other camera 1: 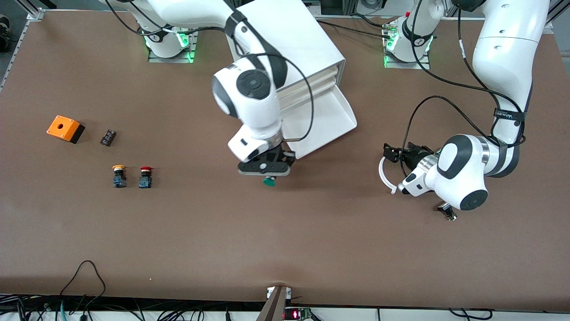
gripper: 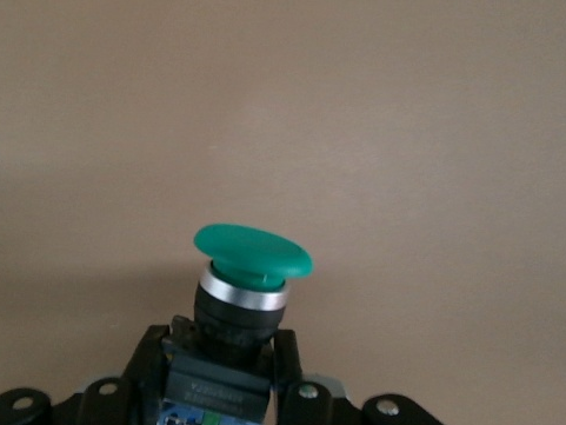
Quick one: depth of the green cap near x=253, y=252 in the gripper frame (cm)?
14 cm.

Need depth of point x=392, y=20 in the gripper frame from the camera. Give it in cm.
37 cm.

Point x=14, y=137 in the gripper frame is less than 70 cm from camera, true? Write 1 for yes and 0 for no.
1

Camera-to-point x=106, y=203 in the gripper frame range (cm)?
37 cm.

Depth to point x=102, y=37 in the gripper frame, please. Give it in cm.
37 cm.

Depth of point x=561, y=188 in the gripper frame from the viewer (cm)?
37 cm.

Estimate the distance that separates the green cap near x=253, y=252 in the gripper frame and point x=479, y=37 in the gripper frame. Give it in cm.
32 cm.

